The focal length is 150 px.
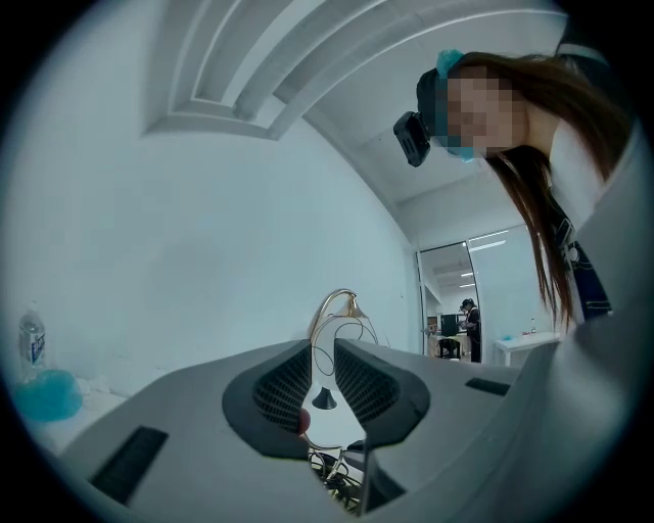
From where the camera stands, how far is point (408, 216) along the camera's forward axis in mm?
2467

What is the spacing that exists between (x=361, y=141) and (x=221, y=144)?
1764 millimetres

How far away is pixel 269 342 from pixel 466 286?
9.386ft

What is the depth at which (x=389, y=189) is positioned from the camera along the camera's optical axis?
238.7cm

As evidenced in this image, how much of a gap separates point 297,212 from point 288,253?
8.83 inches

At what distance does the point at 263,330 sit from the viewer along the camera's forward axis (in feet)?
1.645

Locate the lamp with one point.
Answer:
[341,311]

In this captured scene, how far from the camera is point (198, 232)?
405 millimetres

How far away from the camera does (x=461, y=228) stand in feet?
6.039

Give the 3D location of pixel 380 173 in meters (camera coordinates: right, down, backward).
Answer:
(0.848, -1.387, -2.150)

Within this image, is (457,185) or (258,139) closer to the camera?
(258,139)

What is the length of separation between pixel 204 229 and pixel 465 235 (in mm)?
2805

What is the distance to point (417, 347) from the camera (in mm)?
1772

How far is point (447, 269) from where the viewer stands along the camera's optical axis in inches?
84.72

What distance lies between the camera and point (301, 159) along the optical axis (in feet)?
2.754

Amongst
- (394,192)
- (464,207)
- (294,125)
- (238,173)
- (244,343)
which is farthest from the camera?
(394,192)

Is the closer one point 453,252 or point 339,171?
point 339,171

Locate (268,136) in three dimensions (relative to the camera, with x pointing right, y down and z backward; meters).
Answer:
(-0.320, -0.690, -0.681)
